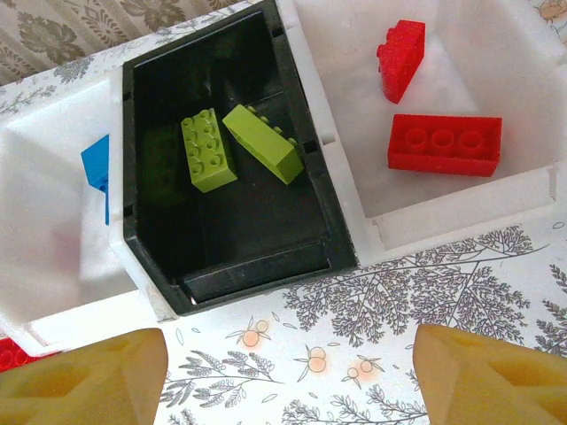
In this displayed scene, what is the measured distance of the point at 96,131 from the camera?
11.54 inches

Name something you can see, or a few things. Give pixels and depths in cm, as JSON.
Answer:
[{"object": "black tray", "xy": [258, 266], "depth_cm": 20.6}, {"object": "blue lego", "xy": [96, 163], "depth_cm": 29.0}]

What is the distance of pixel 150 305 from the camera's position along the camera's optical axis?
0.721ft

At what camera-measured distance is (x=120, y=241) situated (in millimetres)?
198

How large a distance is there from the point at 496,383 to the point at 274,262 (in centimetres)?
15.0

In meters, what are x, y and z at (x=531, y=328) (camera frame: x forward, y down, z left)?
(0.190, 0.064, -0.136)

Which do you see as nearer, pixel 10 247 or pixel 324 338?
pixel 324 338

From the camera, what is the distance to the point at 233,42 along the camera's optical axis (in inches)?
9.58

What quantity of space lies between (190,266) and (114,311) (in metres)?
0.057

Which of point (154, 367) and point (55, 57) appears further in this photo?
point (55, 57)

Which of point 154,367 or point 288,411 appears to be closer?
point 154,367

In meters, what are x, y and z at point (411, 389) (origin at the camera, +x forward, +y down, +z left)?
(0.197, 0.102, -0.072)

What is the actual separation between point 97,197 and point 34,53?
0.246 meters

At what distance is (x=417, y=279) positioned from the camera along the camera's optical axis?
0.216 m

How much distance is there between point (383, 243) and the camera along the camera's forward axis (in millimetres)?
192

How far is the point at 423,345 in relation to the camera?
3.46 inches

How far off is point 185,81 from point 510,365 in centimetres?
26.5

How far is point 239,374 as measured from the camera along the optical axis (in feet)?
0.748
